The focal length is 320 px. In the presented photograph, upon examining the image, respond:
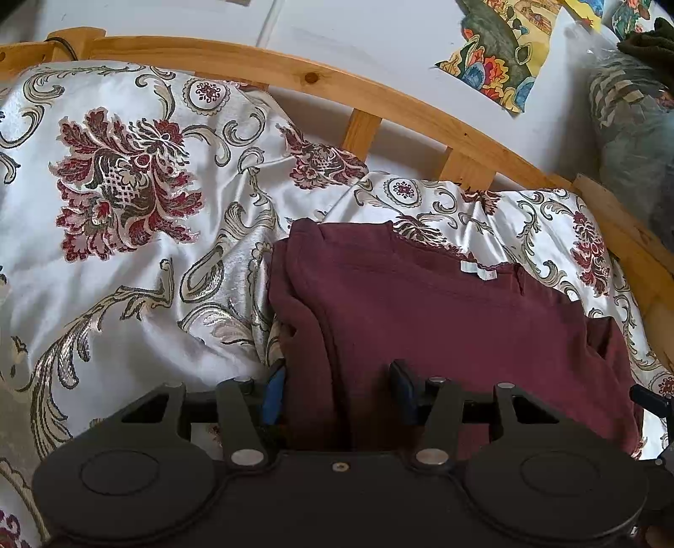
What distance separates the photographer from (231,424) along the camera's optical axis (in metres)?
0.073

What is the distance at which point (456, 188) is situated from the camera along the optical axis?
0.499m

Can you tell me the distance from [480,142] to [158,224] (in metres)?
0.529

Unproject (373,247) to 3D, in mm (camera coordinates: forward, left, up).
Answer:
(291, -30, 41)

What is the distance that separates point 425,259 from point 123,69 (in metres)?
0.410

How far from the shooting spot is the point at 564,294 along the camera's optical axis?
13.97 inches

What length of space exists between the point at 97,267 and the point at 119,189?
69 millimetres

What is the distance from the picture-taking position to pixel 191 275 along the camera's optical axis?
21.5cm

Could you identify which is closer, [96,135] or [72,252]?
[72,252]

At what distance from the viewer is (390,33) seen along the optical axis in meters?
0.406

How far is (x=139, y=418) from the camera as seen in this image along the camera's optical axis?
0.245 ft

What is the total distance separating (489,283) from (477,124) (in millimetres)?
405

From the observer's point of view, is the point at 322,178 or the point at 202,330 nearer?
the point at 202,330

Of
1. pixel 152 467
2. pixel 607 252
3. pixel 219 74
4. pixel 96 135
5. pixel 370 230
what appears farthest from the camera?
pixel 607 252

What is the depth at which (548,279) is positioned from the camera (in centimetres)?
39.4

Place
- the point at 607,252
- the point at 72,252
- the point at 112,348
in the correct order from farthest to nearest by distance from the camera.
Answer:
the point at 607,252
the point at 72,252
the point at 112,348

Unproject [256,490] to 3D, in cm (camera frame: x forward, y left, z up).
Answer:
(5.0, 1.6, -3.8)

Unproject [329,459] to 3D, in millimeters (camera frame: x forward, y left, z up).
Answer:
(60, 2, -36)

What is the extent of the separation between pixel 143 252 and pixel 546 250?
1.708 ft

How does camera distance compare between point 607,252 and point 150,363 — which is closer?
point 150,363

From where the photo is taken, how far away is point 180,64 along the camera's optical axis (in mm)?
326

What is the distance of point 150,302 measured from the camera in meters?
0.151
